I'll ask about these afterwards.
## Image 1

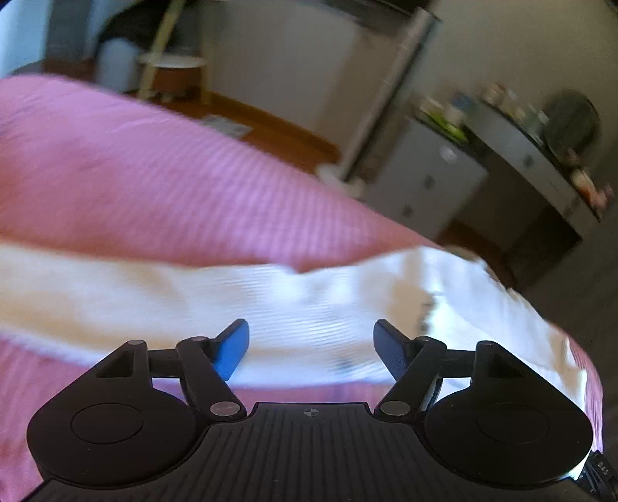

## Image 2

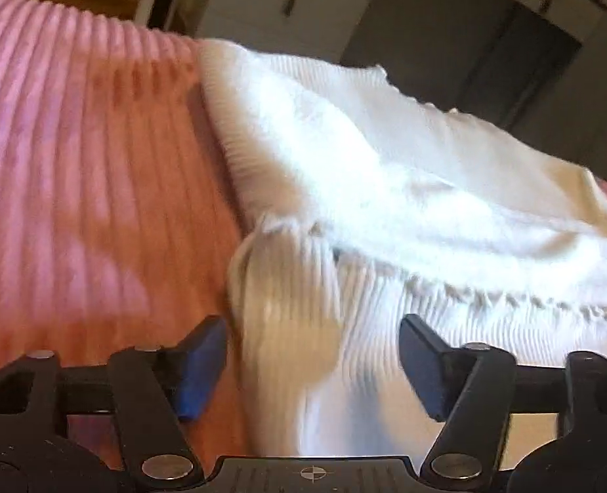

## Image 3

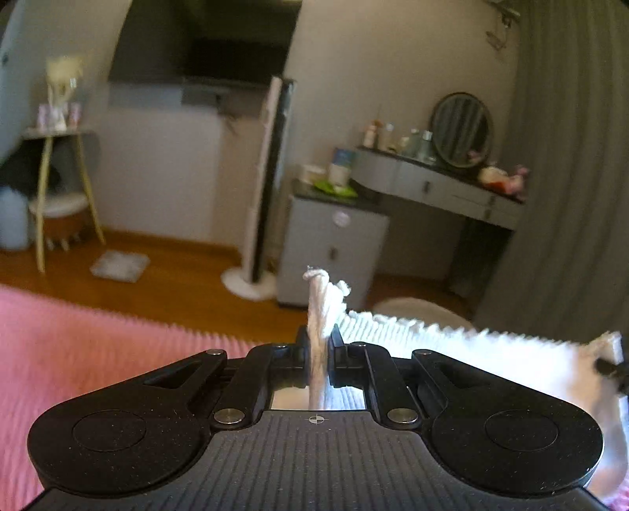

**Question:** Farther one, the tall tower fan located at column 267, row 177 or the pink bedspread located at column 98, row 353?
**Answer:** the tall tower fan

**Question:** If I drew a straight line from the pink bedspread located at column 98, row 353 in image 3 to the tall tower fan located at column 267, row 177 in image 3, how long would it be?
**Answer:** around 42.5 in

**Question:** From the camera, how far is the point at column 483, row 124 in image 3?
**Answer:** around 54.5 in

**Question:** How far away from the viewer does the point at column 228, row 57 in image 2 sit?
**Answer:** around 9.5 in

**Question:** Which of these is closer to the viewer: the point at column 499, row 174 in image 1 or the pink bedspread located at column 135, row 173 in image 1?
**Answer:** the pink bedspread located at column 135, row 173 in image 1

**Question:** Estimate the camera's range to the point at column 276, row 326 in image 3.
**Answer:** around 48.1 in

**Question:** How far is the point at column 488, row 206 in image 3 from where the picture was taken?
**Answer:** around 48.0 in

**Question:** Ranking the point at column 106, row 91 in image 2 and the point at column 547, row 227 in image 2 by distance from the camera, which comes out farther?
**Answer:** the point at column 547, row 227 in image 2

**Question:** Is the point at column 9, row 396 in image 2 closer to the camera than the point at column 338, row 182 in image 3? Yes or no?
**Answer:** yes

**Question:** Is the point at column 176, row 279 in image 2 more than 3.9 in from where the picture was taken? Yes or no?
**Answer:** yes

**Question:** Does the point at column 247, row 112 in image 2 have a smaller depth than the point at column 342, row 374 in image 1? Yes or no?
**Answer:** no

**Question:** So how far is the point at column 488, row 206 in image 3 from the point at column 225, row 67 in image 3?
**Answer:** around 58.1 in

